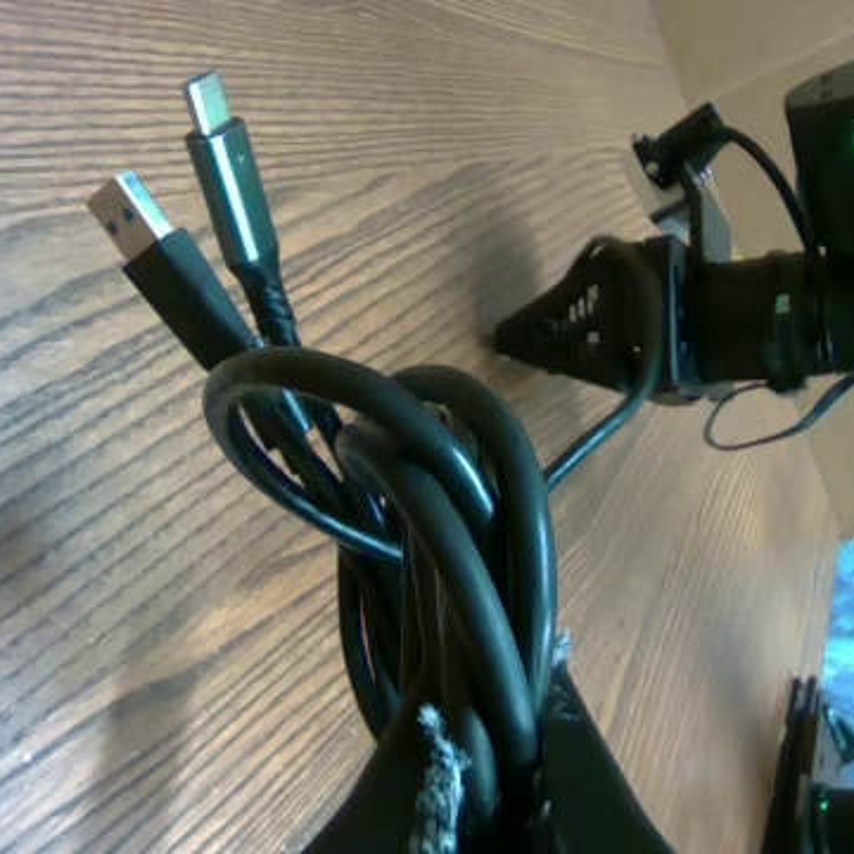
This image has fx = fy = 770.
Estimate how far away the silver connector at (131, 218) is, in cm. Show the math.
Actual span ≈ 1.2 cm
Endpoints: (107, 185), (153, 246)
Span in pixels = √((153 − 107)² + (246 − 185)²) = 76 px
Distance from the camera = focal length × actual span ÷ span in pixels = 770 × 1.2 ÷ 76 = 12.2 cm
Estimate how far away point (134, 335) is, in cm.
22.6
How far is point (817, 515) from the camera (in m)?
0.941
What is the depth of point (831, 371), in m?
0.330
